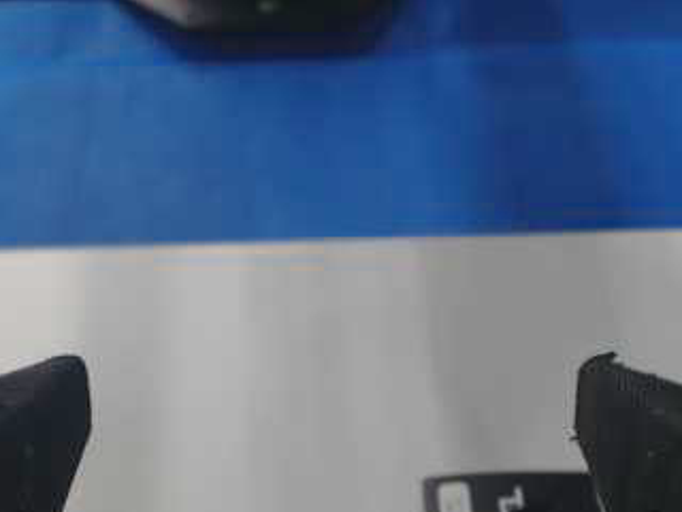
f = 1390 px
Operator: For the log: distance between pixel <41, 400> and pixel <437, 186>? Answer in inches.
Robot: About 21.4 in.
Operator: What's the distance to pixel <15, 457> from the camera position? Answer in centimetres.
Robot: About 13.2 cm.
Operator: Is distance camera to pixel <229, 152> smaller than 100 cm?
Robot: Yes.
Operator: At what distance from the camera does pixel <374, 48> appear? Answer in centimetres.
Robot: About 76.4 cm.
